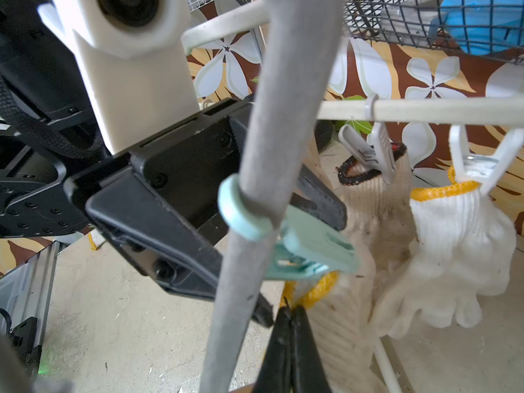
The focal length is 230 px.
1. Excluding the object nearer the left edge of the view, which one remains, the clean white glove at (459, 239) or the dark-trimmed glove at (377, 190)? Format: JSON
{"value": "the clean white glove"}
2. Which way could the dark-trimmed glove at (377, 190) slide in the image and risk hitting the clean white glove at (459, 239), left or right? Format: JSON
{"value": "right"}
